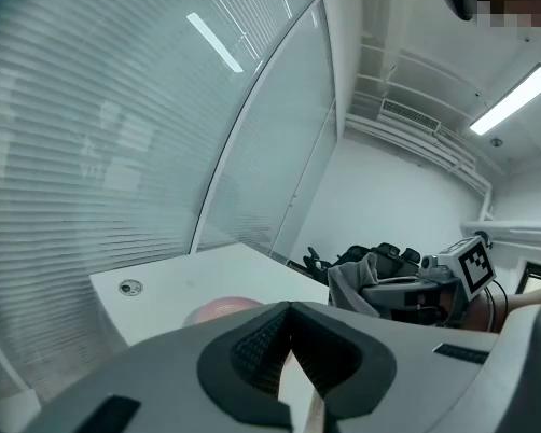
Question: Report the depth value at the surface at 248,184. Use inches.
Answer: Close to 34.1 inches.

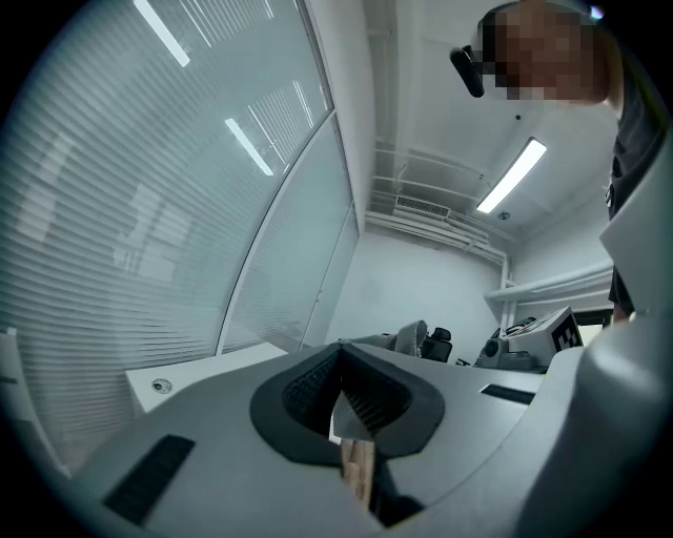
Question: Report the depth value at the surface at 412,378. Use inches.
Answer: Close to 2.4 inches.

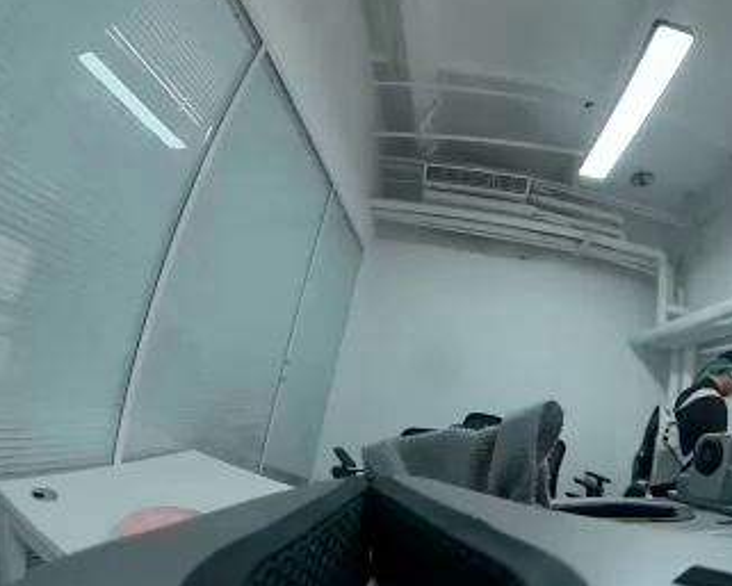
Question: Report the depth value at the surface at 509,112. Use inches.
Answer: Close to 97.9 inches.

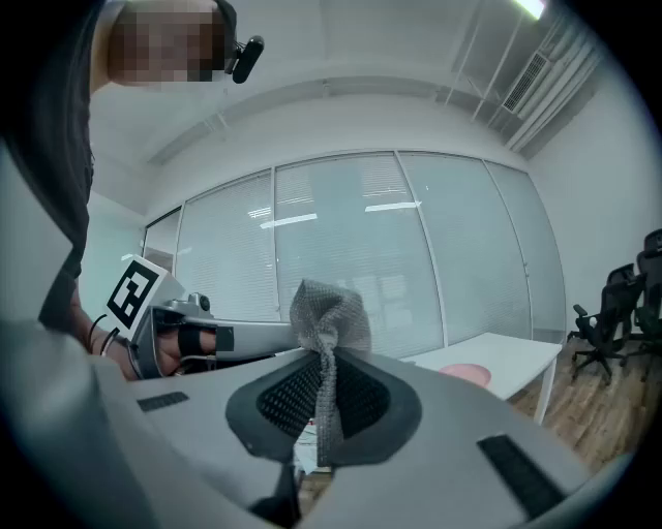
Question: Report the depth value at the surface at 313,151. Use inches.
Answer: Close to 46.2 inches.

